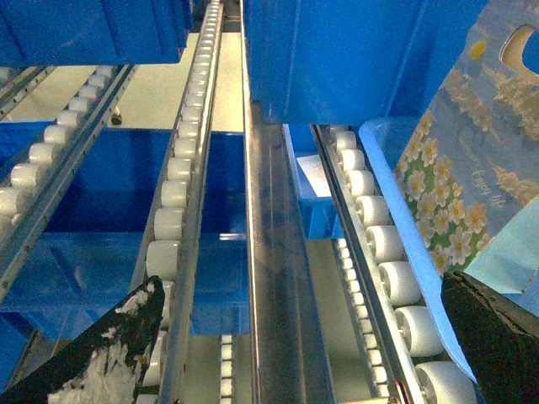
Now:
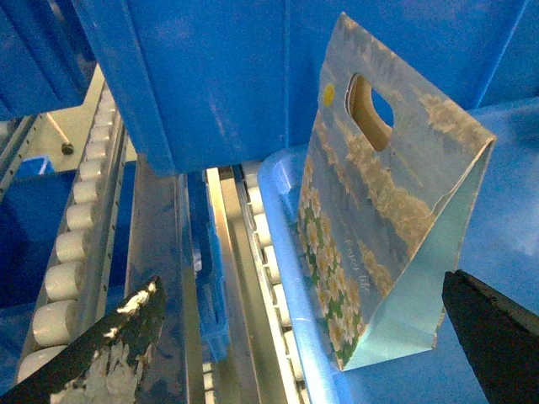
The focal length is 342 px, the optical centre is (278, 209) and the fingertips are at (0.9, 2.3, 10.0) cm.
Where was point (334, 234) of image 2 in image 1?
[457, 171]
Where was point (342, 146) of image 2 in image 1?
[490, 89]
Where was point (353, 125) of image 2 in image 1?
[508, 70]
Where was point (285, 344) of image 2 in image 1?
[381, 273]
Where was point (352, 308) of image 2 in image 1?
[471, 230]
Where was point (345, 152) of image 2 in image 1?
[494, 94]
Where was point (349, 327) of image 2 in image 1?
[462, 250]
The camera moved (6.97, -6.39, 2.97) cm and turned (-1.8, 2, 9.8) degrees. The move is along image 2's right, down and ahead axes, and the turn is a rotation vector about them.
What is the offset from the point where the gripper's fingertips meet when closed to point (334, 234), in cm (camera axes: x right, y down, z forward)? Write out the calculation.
Same point in image 1: (457, 171)
Lens distortion: small
With the camera's turn undone = (457, 171) rotated by (1.8, -2, -9.8) degrees = (433, 132)
Disparity in y = 132 − 234 = -102 px
Pixels from centre = 132 − 209 = -77 px
Depth = (focal length × move down − pixels from centre × move ahead) ÷ disparity = (342 × (-6.39) − (-77) × 2.97) ÷ (-102) = (-2185.38 − (-228.69)) ÷ (-102) = -1956.69 ÷ (-102) = 19.2 cm
Right of the camera = (x − centre x) × depth ÷ focal length = (334 − 278) × 19.2 ÷ 342 = 3.1 cm
Down from the camera = (y − centre y) × depth ÷ focal length = (234 − 209) × 19.2 ÷ 342 = 1.4 cm
Offset = (right, down, depth) − fingertips = (3.1, 1.4, 19.2) − (0.9, 2.3, 10.0) = (2.2, -0.9, 9.2) cm
Between the fingers? no
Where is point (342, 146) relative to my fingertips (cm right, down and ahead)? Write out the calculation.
Same point in image 1: (490, 89)
Lens distortion: small
With the camera's turn undone = (490, 89) rotated by (1.8, -2, -9.8) degrees = (452, 46)
Disparity in x = 452 − 342 = 110 px
Pixels from centre = 452 − 278 = 174 px
Depth = (focal length × move right − pixels from centre × move ahead) ÷ disparity = (342 × 6.97 − 174 × 2.97) ÷ 110 = (2383.74 − 516.78) ÷ 110 = 1866.96 ÷ 110 = 17.0 cm
Right of the camera = (x − centre x) × depth ÷ focal length = (342 − 278) × 17.0 ÷ 342 = 3.2 cm
Down from the camera = (y − centre y) × depth ÷ focal length = (146 − 209) × 17.0 ÷ 342 = -3.1 cm
Offset = (right, down, depth) − fingertips = (3.2, -3.1, 17.0) − (0.9, 2.3, 10.0) = (2.3, -5.4, 7.0) cm
Between the fingers? no
